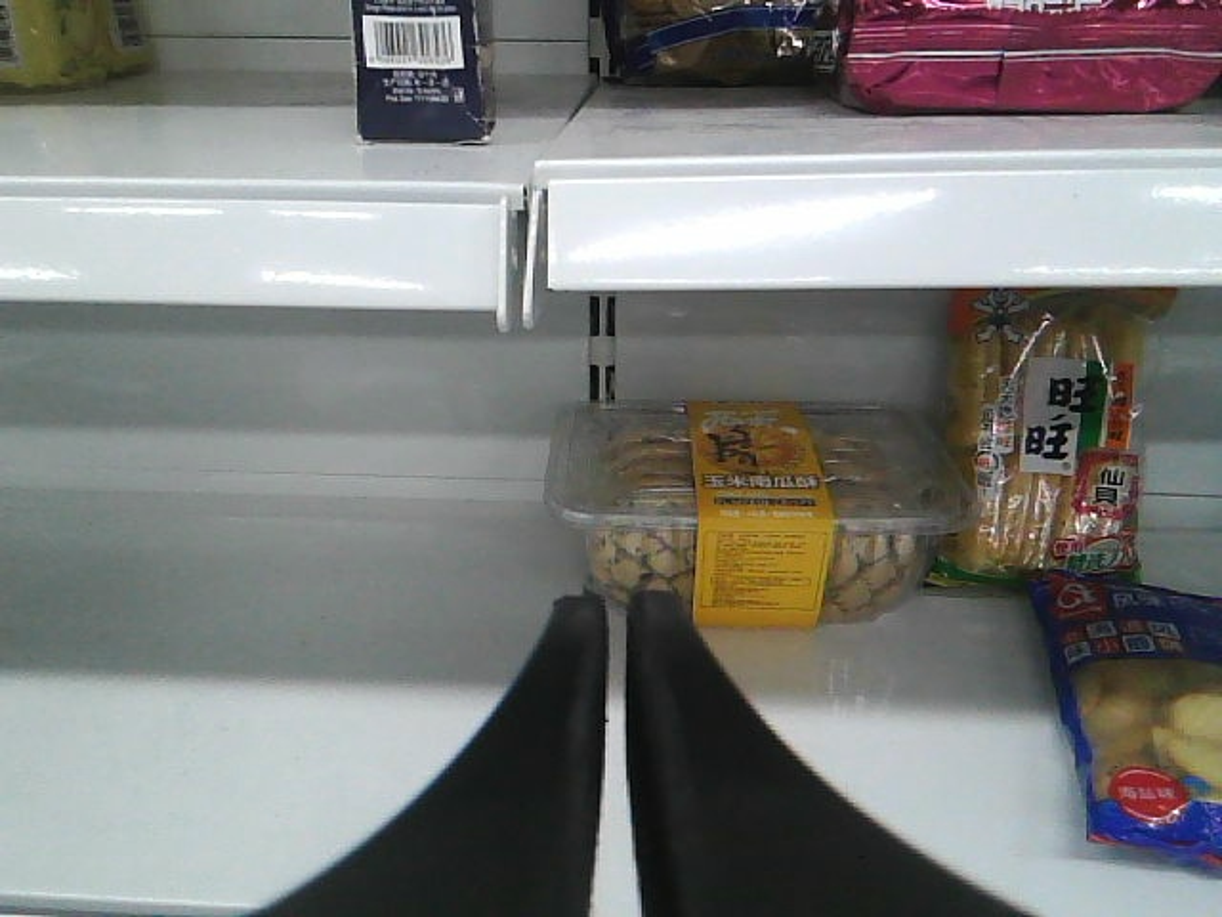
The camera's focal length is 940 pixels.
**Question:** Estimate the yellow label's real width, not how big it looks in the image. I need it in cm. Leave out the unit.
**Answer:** 7.5

